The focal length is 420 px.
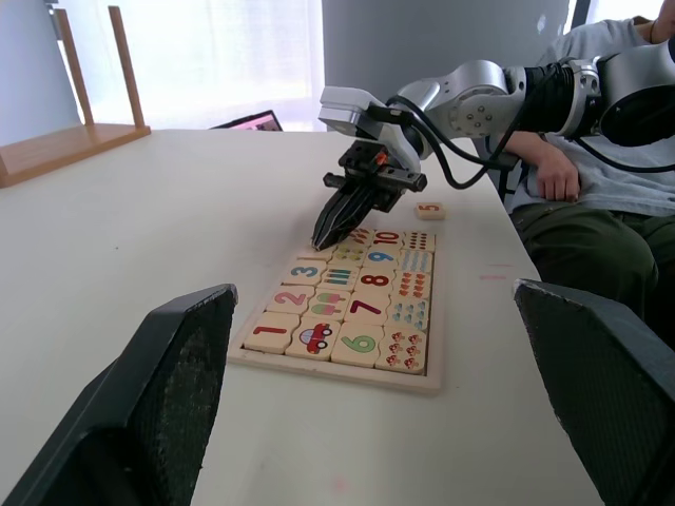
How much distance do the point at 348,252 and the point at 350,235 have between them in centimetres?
3.3

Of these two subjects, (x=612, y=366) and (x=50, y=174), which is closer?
(x=612, y=366)

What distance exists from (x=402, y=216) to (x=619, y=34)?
883mm

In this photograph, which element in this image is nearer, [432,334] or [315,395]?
[315,395]

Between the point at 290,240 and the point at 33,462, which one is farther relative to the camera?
the point at 290,240

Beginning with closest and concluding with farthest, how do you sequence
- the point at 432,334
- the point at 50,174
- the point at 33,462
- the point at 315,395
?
the point at 33,462 → the point at 315,395 → the point at 432,334 → the point at 50,174

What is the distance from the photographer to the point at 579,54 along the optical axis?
0.975 metres

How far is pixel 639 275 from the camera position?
2.054 feet

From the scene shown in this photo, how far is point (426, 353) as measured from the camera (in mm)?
258

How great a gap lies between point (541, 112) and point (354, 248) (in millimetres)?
212

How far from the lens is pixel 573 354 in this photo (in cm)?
7.7

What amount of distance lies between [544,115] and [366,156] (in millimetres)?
172

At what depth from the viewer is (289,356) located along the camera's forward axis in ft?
0.833

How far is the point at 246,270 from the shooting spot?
34.8cm

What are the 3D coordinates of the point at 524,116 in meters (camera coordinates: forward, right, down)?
(0.379, 0.171, -0.124)

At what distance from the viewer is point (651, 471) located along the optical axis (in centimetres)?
6.0

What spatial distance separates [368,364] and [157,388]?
0.638ft

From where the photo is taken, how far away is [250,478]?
18.7 centimetres

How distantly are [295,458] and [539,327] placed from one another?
148 millimetres

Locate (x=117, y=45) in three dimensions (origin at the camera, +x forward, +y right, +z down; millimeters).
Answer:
(718, -384, -358)

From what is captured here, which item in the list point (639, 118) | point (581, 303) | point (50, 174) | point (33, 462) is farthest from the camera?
point (50, 174)

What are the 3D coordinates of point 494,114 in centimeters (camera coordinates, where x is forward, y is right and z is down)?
(38.0, 14.3, -12.5)

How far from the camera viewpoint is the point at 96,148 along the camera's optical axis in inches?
26.84
